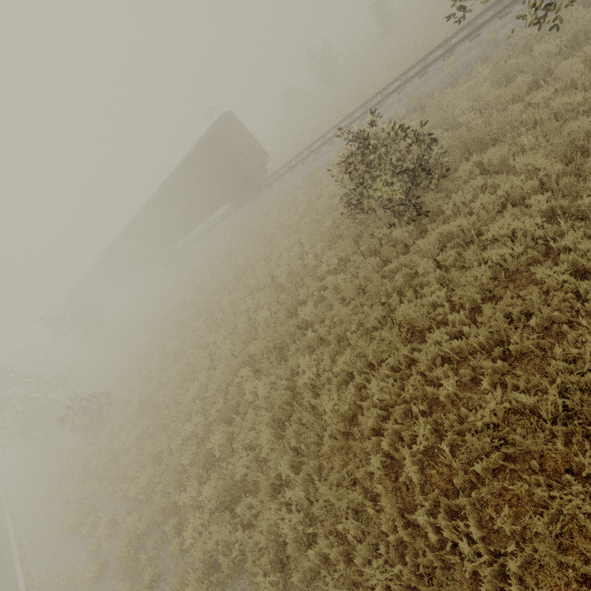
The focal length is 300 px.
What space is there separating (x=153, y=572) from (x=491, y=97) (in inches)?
607

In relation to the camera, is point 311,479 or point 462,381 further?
point 311,479

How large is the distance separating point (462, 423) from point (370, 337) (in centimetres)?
252

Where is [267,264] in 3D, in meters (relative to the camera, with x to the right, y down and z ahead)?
(-1.29, -1.41, 13.49)

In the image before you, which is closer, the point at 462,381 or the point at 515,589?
the point at 515,589

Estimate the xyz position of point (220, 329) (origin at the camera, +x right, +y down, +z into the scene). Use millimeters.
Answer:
(-3269, 1464, 12836)

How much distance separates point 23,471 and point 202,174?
79.0ft

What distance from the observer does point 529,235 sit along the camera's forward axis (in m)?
5.38

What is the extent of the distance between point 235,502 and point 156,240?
2342cm

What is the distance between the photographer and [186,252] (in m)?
27.4

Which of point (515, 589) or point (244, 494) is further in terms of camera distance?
point (244, 494)

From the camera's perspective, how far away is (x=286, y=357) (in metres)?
8.47

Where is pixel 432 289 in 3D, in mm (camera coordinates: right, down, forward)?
(2911, -127, 6273)

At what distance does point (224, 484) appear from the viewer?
6441mm

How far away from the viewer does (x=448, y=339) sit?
5543mm

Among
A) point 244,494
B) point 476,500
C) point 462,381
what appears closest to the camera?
point 476,500

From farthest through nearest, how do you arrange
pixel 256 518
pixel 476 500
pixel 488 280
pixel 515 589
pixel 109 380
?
1. pixel 109 380
2. pixel 256 518
3. pixel 488 280
4. pixel 476 500
5. pixel 515 589

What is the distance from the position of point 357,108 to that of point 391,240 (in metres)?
12.5

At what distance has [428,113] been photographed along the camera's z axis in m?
11.4

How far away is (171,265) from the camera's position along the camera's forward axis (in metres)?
27.0

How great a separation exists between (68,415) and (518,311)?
727 inches

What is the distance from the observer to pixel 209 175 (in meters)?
19.9
